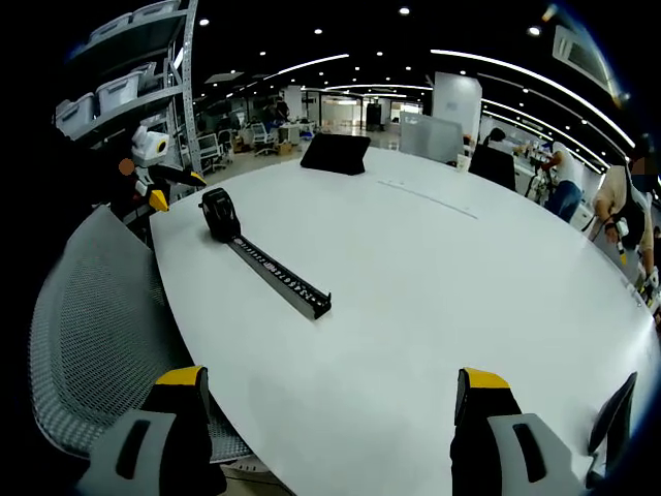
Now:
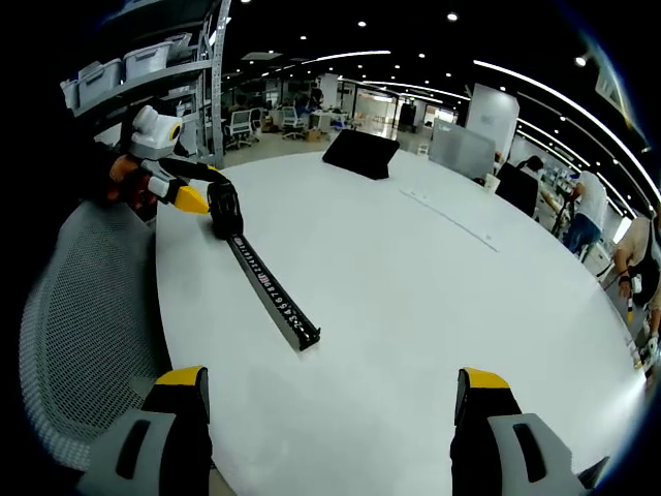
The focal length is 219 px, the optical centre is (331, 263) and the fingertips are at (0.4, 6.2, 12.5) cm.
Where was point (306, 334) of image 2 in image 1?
[318, 302]
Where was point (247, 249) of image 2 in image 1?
[248, 246]
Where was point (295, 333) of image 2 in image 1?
[308, 303]
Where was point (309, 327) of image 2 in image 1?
[319, 296]
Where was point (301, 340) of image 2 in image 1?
[315, 308]
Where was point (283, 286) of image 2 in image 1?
[289, 269]
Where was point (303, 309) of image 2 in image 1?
[311, 283]
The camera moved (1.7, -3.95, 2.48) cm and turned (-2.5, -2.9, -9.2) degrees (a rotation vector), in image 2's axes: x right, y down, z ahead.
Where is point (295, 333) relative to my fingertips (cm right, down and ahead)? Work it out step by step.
In image 1: (308, 303)
Lens distortion: small
Without the rotation = (308, 303) rotated by (2.5, 2.9, 9.2) degrees = (314, 290)
Shift in y = 290 − 333 = -43 px
Pixels from centre = 290 − 263 = 27 px
Depth = (focal length × move down − pixels from centre × move ahead) ÷ shift = (219 × (-3.95) − 27 × 2.48) ÷ (-43) = (-865.05 − 66.96) ÷ (-43) = -932.01 ÷ (-43) = 21.7 cm
Right of the camera ≈ -3.7 cm
Down from the camera ≈ 7.2 cm
From the fingertips = (right, down, depth) − fingertips = (-3.7, 7.2, 21.7) − (0.4, 6.2, 12.5) = (-4.1, 1.0, 9.2) cm
Is that point where the fingertips would close? no
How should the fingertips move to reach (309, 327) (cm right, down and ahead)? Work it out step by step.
In image 1: (319, 296)
Lens distortion: small
Without the rotation = (319, 296) rotated by (2.5, 2.9, 9.2) degrees = (326, 285)
Shift in y = 285 − 327 = -42 px
Pixels from centre = 285 − 263 = 22 px
Depth = (focal length × move down − pixels from centre × move ahead) ÷ shift = (219 × (-3.95) − 22 × 2.48) ÷ (-42) = (-865.05 − 54.56) ÷ (-42) = -919.61 ÷ (-42) = 21.9 cm
Right of the camera ≈ -2.3 cm
Down from the camera ≈ 6.6 cm
From the fingertips = (right, down, depth) − fingertips = (-2.3, 6.6, 21.9) − (0.4, 6.2, 12.5) = (-2.7, 0.4, 9.4) cm
Is that point where the fingertips would close? no
